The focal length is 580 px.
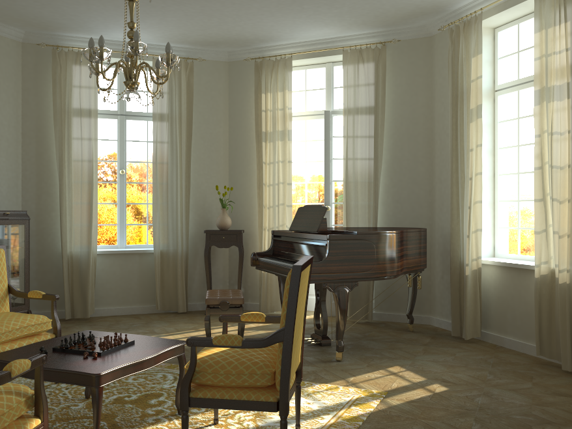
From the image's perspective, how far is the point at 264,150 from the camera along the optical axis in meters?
7.73

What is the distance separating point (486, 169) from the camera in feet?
21.1

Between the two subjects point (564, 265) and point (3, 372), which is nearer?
point (3, 372)

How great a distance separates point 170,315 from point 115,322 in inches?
30.3

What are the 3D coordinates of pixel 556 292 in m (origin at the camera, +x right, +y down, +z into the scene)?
(2.36, 0.68, 5.09)

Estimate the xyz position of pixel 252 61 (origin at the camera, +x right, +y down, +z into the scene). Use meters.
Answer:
(-0.47, -2.12, 7.99)

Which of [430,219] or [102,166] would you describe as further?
[102,166]

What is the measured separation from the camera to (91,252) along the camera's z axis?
7.20 metres

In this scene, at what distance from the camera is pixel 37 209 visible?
23.7 ft

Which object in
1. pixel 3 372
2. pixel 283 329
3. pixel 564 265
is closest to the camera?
pixel 3 372

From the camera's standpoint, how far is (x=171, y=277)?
7697 millimetres

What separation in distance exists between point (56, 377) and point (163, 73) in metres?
2.26

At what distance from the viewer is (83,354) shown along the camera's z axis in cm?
341

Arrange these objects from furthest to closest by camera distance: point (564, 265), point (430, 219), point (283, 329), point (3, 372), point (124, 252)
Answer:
1. point (124, 252)
2. point (430, 219)
3. point (564, 265)
4. point (283, 329)
5. point (3, 372)

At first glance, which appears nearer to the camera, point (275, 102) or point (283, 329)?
point (283, 329)

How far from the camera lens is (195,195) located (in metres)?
7.97

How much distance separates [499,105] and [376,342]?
291cm

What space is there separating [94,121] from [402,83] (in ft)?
12.8

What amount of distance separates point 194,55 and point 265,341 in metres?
5.83

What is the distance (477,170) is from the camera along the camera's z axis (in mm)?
6003

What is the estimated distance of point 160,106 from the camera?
7.64 metres

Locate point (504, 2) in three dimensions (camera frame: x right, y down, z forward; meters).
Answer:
(2.21, -2.14, 5.89)

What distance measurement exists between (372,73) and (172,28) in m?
2.51
